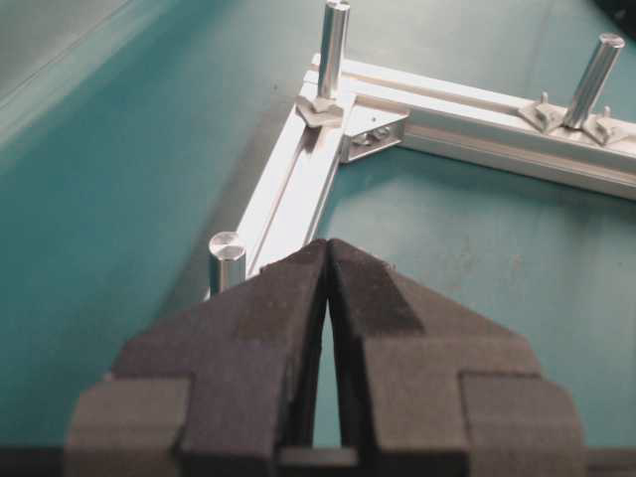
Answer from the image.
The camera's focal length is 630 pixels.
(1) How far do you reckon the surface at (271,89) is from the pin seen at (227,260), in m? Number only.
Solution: 0.230
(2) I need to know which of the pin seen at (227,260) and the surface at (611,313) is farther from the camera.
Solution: surface at (611,313)
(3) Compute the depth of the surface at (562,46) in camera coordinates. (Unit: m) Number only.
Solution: 0.475
